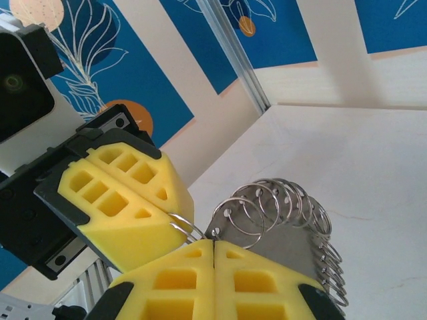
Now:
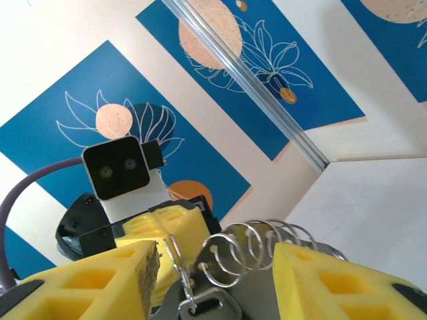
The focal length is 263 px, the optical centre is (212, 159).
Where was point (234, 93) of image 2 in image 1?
[190, 11]
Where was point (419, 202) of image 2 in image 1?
[347, 144]
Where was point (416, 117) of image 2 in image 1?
[361, 68]
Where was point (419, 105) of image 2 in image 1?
[367, 56]
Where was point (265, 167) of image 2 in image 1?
[211, 100]
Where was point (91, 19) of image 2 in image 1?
out of view
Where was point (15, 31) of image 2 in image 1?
out of view
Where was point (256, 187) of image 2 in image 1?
[199, 119]
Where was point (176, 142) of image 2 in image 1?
[118, 53]
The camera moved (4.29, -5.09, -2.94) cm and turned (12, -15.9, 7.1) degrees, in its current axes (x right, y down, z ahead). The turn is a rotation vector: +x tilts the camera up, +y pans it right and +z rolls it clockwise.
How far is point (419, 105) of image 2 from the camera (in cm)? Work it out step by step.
Match in image 1: (367, 56)
Lens distortion: small
Corrected for the turn = (367, 56) rotated by (-12, 15.9, -7.1) degrees = (456, 75)
Shift in x = 456 - 419 = 37 px
Pixels from centre = 456 - 212 = 244 px
Depth = (focal length × move right - pixels from centre × move ahead) / shift = (263 × 4.29 - 244 × (-2.94)) / 37 = (1128.27 - (-717.36)) / 37 = 1845.63 / 37 = 49.9 cm
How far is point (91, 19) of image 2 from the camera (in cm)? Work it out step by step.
Match in image 1: out of view, so can't triangulate
Depth by eye ≈ 73.2 cm
